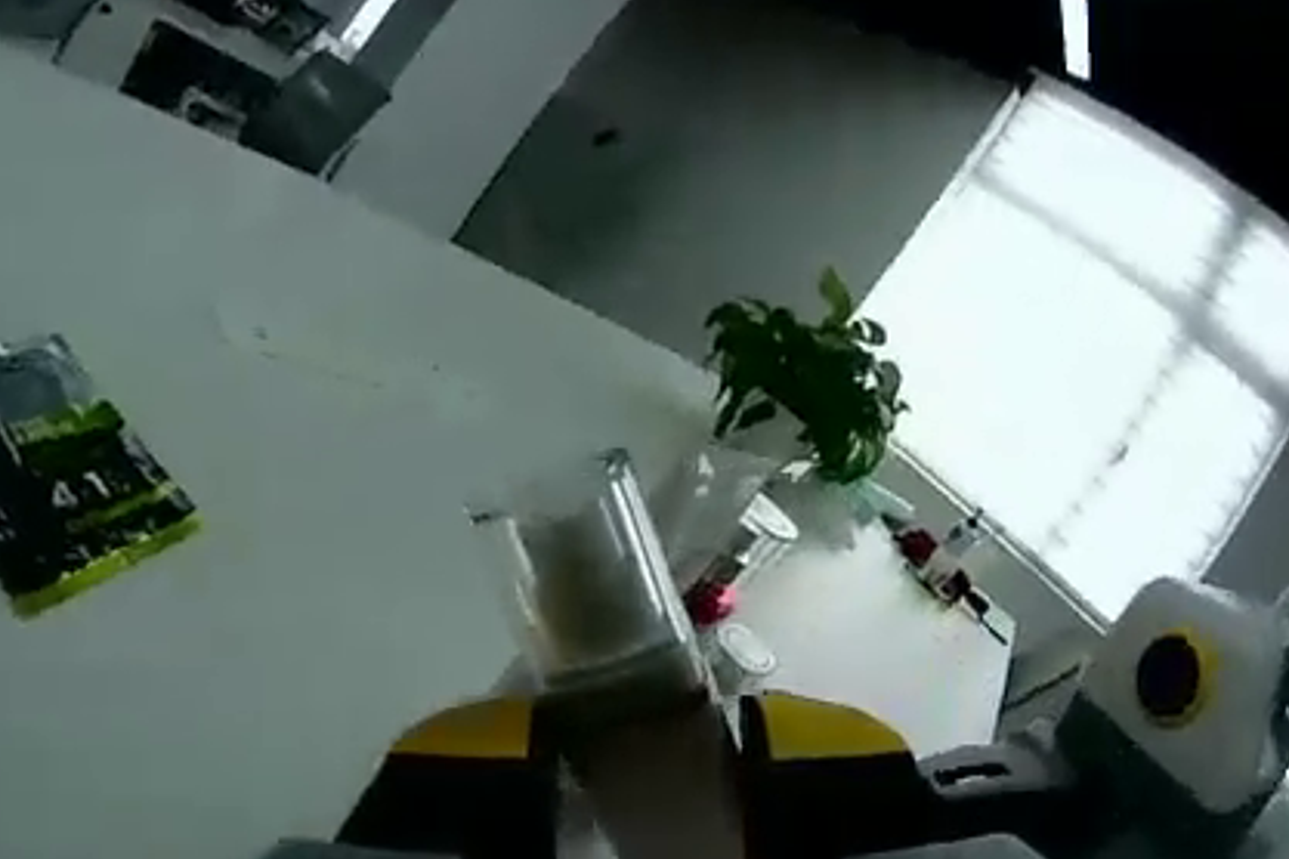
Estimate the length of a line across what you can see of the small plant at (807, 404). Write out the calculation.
Actual size ≈ 31.4 cm
Opposite edges: (775, 307), (832, 480)
Apparent size = √((832 - 775)² + (480 - 307)²) = 182 px
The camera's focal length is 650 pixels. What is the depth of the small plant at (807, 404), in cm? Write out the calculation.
Distance = focal length × actual size / apparent size = 650 × 31.4 / 182 = 112.1 cm
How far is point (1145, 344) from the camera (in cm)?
199.3
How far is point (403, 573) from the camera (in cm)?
33.5
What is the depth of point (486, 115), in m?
2.714
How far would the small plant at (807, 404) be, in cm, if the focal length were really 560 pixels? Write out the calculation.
Distance = focal length × actual size / apparent size = 560 × 31.4 / 182 = 96.6 cm
